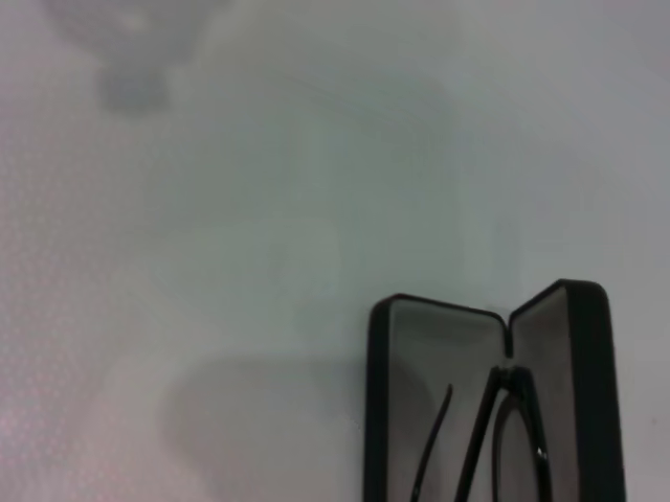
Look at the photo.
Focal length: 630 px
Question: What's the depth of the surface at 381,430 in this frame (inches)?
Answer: 9.9 in

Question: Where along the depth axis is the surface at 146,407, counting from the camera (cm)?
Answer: 22.1 cm

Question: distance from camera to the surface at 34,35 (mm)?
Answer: 235 mm

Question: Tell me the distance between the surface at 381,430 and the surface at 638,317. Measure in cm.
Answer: 18.7 cm

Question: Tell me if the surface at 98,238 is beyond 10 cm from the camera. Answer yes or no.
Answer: Yes

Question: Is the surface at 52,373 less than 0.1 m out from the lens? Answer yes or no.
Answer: No

